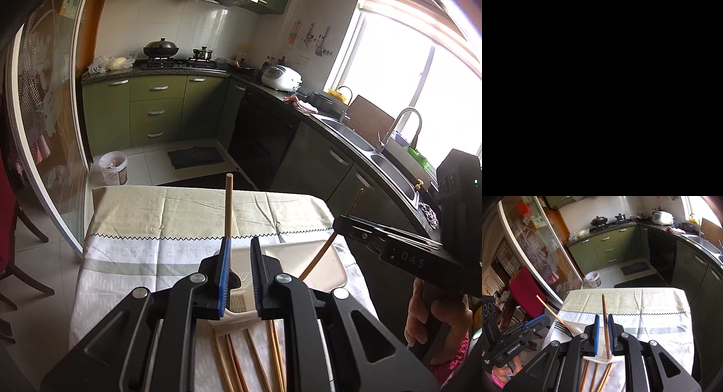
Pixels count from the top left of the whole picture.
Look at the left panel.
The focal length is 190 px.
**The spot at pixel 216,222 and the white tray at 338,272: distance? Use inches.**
10.2 inches

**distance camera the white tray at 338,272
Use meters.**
0.178 meters

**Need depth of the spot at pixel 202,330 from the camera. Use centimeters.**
22.6 centimeters

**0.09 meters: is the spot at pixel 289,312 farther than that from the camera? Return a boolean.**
False

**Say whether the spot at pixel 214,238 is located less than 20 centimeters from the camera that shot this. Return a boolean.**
False

